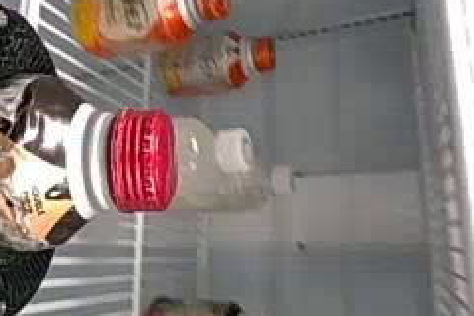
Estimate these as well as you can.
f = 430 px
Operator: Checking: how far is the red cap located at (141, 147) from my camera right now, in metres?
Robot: Approximately 0.154 metres.
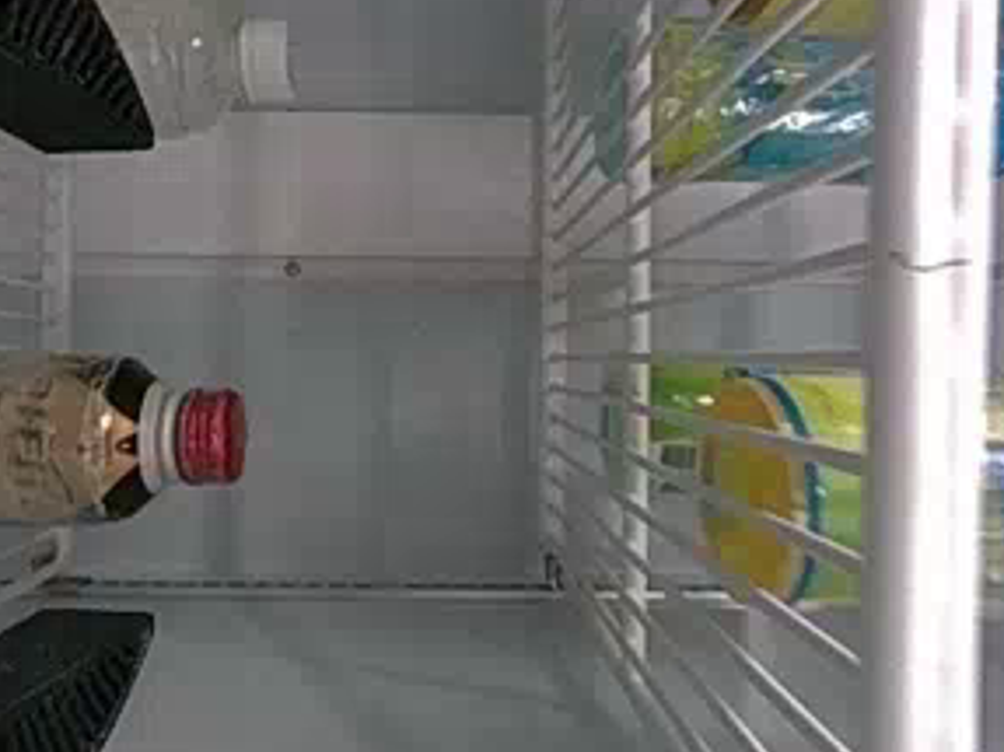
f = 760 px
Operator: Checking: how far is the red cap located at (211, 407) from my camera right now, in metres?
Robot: Approximately 0.285 metres.
